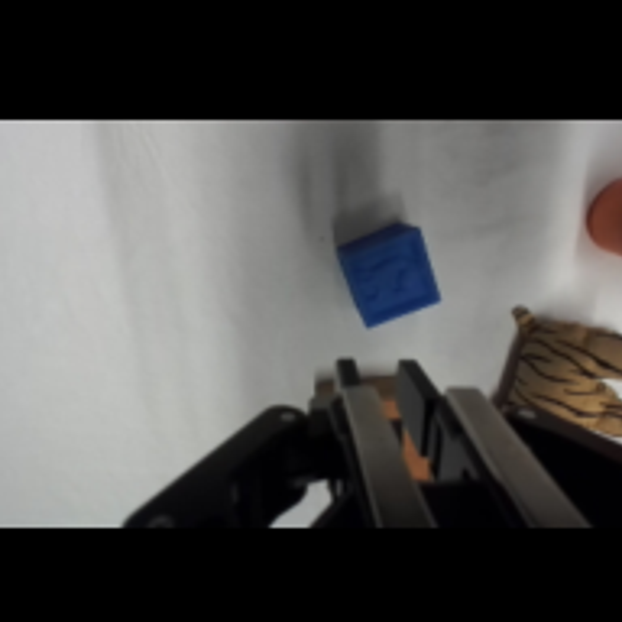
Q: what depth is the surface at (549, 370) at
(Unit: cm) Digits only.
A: 29.5
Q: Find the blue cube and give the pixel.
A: (387, 273)
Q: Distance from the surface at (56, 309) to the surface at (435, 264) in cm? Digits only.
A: 31.2
